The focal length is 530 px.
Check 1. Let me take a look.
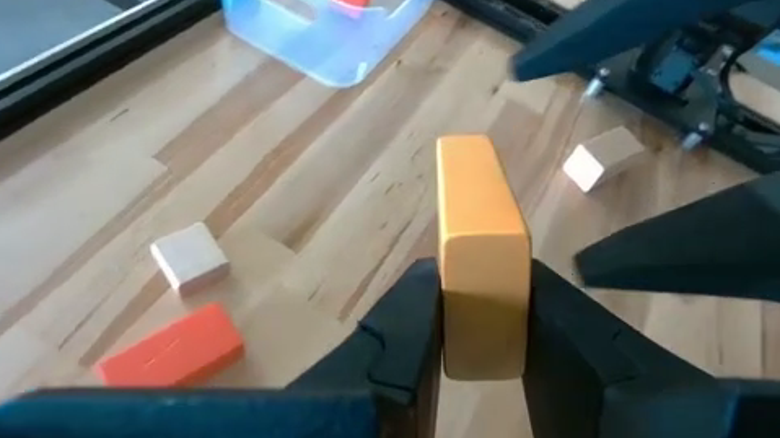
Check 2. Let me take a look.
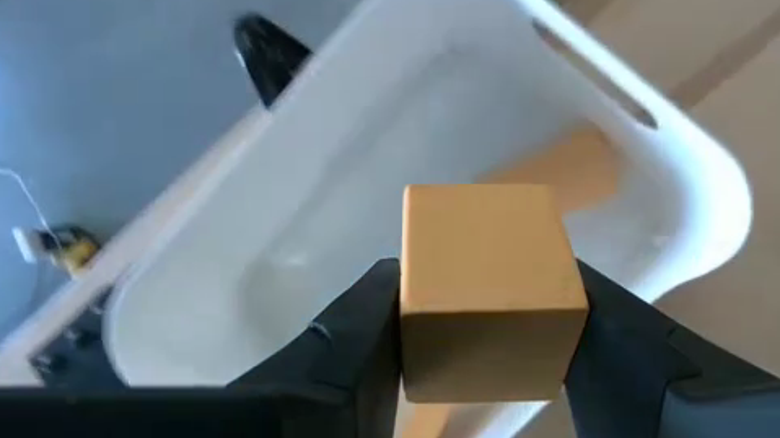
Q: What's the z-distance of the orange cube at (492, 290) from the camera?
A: About 8.6cm
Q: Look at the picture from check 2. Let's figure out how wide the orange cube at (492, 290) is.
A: About 3.0cm
